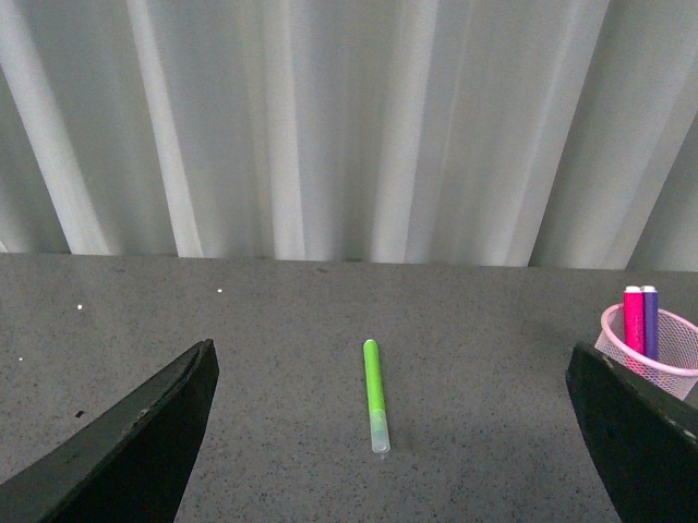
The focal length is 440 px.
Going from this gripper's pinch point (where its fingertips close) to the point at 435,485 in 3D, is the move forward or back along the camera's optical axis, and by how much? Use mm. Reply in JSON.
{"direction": "forward", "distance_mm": 254}

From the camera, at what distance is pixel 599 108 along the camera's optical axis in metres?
0.56

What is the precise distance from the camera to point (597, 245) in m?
0.65

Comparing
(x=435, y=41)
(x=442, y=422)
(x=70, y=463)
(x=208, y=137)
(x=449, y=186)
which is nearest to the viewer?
(x=70, y=463)

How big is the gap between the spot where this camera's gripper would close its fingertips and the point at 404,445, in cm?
32.1

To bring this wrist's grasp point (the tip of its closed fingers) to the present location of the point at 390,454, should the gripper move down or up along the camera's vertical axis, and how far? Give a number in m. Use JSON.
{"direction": "down", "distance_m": 0.142}

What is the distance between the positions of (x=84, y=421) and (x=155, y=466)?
0.40 metres

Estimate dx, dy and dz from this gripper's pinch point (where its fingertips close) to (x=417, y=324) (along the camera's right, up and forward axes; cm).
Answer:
(7.5, -4.8, 43.5)

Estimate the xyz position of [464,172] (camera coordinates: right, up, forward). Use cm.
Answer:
(16.8, 13.8, 63.2)

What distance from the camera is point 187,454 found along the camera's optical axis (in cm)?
8.6

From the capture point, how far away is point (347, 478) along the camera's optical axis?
0.36 metres

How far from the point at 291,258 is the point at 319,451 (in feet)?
1.11

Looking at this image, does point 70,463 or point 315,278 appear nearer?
point 70,463

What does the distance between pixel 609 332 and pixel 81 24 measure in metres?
0.66

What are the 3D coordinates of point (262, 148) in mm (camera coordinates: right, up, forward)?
(-119, 164, 599)

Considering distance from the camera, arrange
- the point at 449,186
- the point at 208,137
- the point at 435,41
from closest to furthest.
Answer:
the point at 435,41
the point at 208,137
the point at 449,186

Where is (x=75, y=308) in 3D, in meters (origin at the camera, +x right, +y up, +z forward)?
(-0.340, -0.051, 0.538)

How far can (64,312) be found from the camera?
20.90 inches

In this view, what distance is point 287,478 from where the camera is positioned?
0.36 metres

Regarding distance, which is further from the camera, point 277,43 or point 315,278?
point 315,278

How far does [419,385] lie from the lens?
45.1cm

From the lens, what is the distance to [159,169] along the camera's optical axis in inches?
23.33

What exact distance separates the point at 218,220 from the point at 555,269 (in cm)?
51.5

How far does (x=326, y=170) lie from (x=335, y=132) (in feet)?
0.17

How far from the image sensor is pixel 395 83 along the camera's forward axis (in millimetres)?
521

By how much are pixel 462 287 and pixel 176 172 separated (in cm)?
41.8
